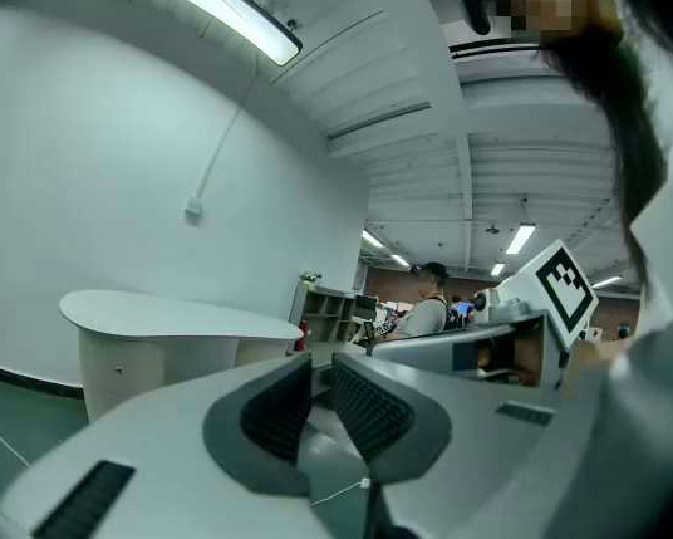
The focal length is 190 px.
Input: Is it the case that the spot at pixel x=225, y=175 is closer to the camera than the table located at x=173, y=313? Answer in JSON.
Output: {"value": false}
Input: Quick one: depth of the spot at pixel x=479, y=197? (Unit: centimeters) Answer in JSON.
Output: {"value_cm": 215.5}
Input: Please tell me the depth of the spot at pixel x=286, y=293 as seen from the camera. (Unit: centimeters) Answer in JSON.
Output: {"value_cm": 170.9}
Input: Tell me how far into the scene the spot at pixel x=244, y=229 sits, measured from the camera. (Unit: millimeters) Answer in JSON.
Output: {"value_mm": 1315}
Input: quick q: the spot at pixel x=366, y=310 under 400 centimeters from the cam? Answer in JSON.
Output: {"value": true}
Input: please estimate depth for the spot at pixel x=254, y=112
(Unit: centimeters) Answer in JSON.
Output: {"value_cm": 116.2}
